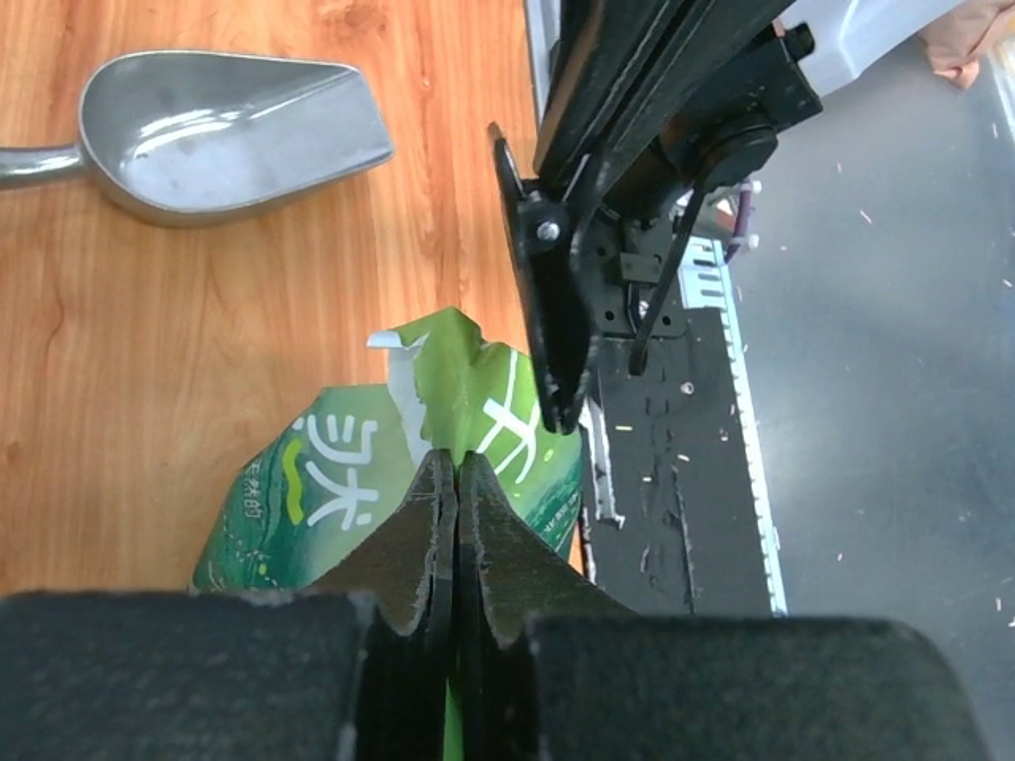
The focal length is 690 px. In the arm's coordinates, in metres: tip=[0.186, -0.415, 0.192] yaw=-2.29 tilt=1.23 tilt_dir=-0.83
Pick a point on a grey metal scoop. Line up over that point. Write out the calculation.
Grey metal scoop: pixel (219, 130)
Where the gripper would land: (456, 467)
Gap right in the image ≈ -0.071 m
Gap up in the image ≈ 0.193 m
Image right, in the arm's axes = (cos(yaw), sin(yaw)) = (cos(-2.29), sin(-2.29)) = (-0.659, -0.752)
Image up, in the arm's axes = (-sin(yaw), cos(yaw)) = (0.752, -0.659)
Move = gap right · image right + gap up · image up = -0.071 · (-0.659, -0.752) + 0.193 · (0.752, -0.659) = (0.192, -0.074) m
New position = tip + move = (0.186, -0.415) + (0.192, -0.074) = (0.378, -0.489) m
Length of the move = √(0.192² + (-0.074)²) = 0.206 m
Lined up already (within 0.02 m)? 0.206 ≥ 0.02, so no
